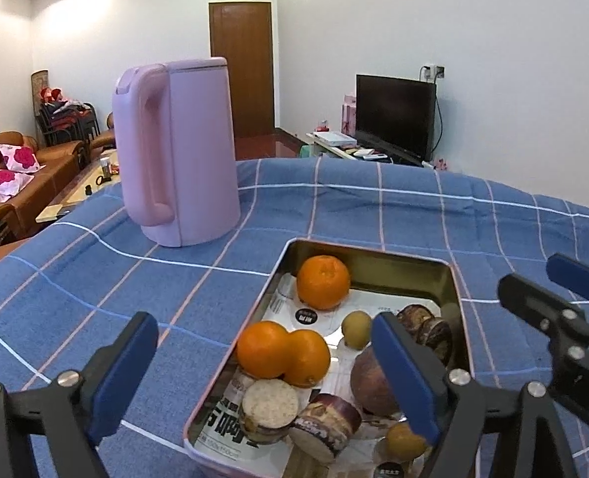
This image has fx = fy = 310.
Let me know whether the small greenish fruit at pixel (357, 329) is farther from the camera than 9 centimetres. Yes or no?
Yes.
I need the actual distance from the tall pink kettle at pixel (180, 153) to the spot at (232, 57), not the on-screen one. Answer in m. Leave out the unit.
4.146
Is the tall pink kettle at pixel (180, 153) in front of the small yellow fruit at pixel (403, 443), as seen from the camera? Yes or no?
No.
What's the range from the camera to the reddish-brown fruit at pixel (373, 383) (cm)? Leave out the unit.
15.7
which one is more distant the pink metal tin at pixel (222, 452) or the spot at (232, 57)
spot at (232, 57)
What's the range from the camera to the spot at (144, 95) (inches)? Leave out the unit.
8.7
